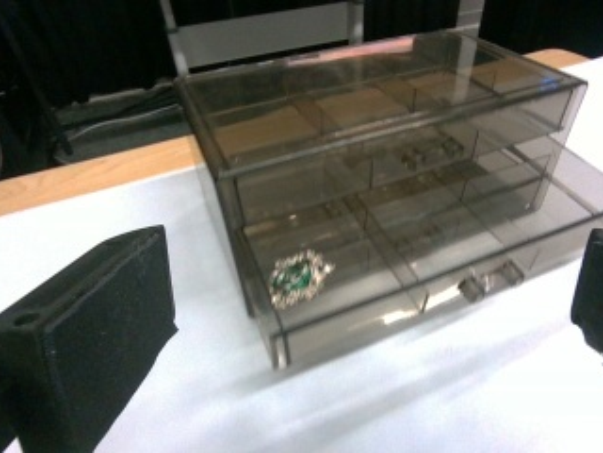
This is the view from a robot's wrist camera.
How far is the surface at <121, 93> located from the surface at <38, 178>? Answer: Roughly 187.9 centimetres in a straight line.
How far is the surface at <38, 178> from where the picture was taken? Answer: 42.3 centimetres from the camera.
Does the surface at <462, 119> lie farther from the camera than the surface at <65, 125>? Answer: No.
Which is at a greater distance from the camera, the surface at <244, 435> or the surface at <121, 93>? Answer: That's the surface at <121, 93>.
Taking the surface at <558, 410> as the reference, how far behind it is the surface at <38, 38> in depth? Answer: The surface at <38, 38> sits 159.3 centimetres further back.
